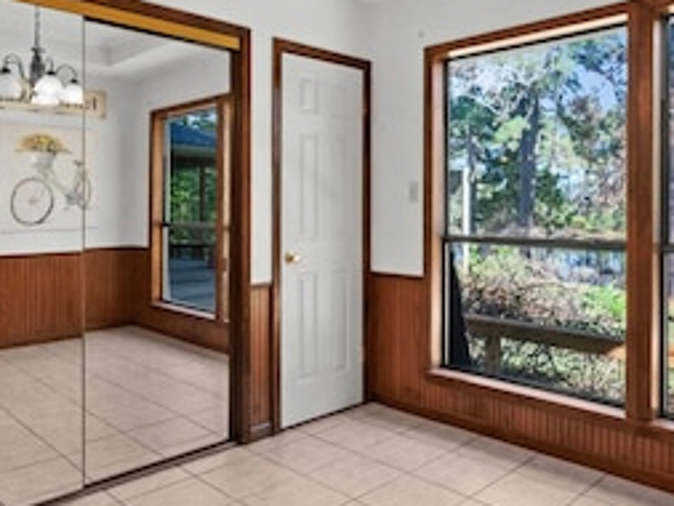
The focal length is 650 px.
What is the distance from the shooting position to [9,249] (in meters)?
5.59

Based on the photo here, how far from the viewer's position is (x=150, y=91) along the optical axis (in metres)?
5.79

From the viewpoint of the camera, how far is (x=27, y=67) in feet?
17.3

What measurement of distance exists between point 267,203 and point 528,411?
1872mm

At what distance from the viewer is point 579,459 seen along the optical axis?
3282 mm

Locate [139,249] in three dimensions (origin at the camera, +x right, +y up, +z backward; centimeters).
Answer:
(-173, 5, -609)

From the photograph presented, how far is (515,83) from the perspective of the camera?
3681 millimetres

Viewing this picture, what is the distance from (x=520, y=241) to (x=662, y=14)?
1.37 metres

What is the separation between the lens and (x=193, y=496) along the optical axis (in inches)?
122

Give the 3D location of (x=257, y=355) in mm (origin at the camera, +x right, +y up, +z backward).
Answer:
(-428, -582, -3814)

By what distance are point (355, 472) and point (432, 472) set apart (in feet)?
1.27

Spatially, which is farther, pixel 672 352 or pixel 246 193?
pixel 246 193

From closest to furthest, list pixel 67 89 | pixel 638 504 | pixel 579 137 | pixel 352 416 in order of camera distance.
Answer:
pixel 638 504 → pixel 579 137 → pixel 352 416 → pixel 67 89

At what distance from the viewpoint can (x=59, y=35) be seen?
5.24 metres

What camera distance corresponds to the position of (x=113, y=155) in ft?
19.4

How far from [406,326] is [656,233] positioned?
169cm

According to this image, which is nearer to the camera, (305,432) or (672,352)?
(672,352)

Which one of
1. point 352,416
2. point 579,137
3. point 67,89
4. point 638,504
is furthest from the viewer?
point 67,89

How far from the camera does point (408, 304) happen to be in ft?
13.6

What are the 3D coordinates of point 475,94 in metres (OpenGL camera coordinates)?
(0.87, 0.98, -3.87)

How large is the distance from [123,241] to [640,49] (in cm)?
471

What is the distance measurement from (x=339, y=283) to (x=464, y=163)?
111cm

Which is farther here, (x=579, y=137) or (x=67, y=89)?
(x=67, y=89)
